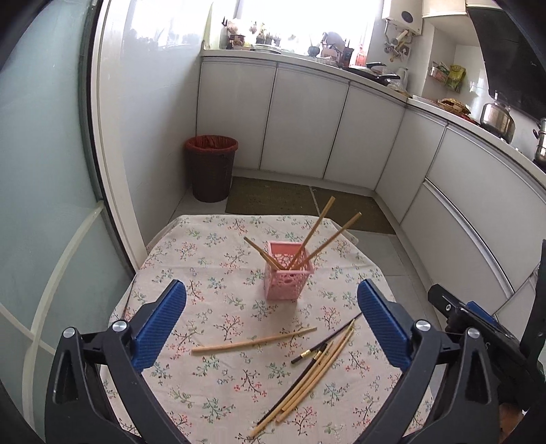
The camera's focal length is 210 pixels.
Operator: Is the distance from the camera to the spot at pixel (392,262) greater than the distance to the spot at pixel (326,281)?
Robot: Yes
Operator: Is the spot at pixel (147,270) or is the spot at pixel (425,137) the farther one from the camera? Reply in plain English.
Robot: I think the spot at pixel (425,137).
Operator: What's the depth to the spot at pixel (129,92)? Reply in plain English.
Robot: 38 cm from the camera.
